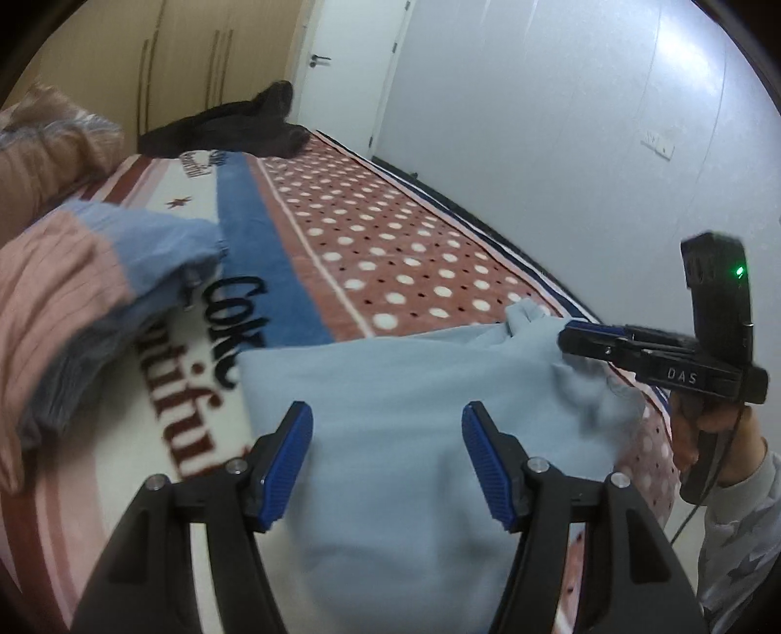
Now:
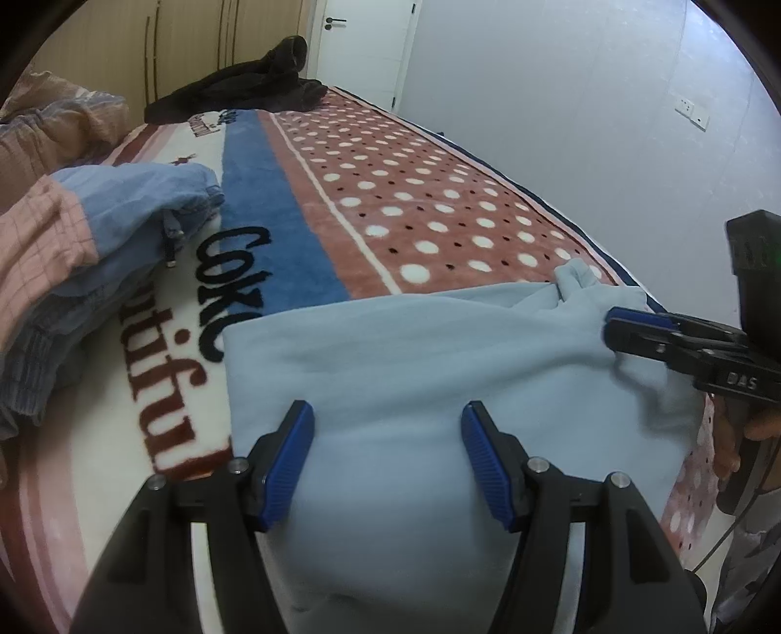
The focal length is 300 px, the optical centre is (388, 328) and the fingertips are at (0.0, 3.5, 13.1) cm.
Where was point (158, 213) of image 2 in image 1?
[183, 266]
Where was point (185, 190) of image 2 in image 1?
[203, 248]
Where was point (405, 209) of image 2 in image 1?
[379, 263]
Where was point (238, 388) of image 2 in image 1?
[254, 403]
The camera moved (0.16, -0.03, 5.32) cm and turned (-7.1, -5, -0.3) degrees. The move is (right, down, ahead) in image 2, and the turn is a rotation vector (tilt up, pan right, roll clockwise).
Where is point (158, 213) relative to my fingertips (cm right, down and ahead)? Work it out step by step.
Same point in image 1: (183, 266)
Lens distortion: too large to triangulate
Depth by eye: about 12.7 cm
Right of the camera: about -13.4 cm
Down from the camera: about -6.7 cm
From the fingertips = (right, down, depth) - fingertips = (-13.4, -6.7, 12.7) - (0.0, 3.5, 13.1) = (-13.4, -10.2, -0.4) cm
Would closing now pinch that exact spot? no
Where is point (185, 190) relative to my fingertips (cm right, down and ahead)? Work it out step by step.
Same point in image 1: (203, 248)
Lens distortion: too large to triangulate
Depth by eye: about 14.2 cm
Right of the camera: about -12.7 cm
Down from the camera: about -8.7 cm
From the fingertips = (right, down, depth) - fingertips = (-12.7, -8.7, 14.2) - (0.0, 3.5, 13.1) = (-12.7, -12.2, 1.1) cm
Would closing now pinch that exact spot? no
